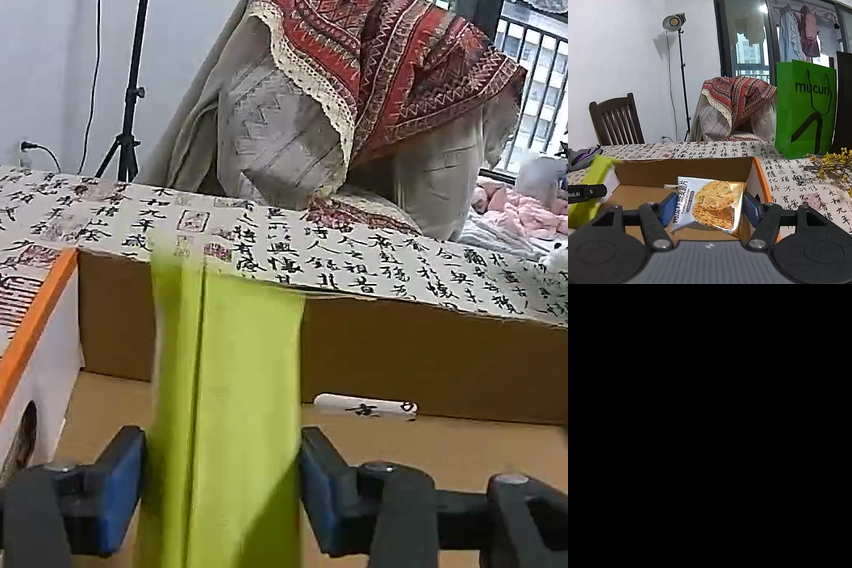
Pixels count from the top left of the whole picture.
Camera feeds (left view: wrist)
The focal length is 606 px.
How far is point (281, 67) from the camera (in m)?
0.958
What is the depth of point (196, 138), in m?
1.055
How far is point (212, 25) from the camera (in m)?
1.548
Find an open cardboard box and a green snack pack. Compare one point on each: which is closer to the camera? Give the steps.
Open cardboard box: pixel (463, 356), depth ≈ 30.4 cm
Green snack pack: pixel (229, 424), depth ≈ 13.3 cm
Compare the depths: 13.3 < 30.4
Answer: green snack pack
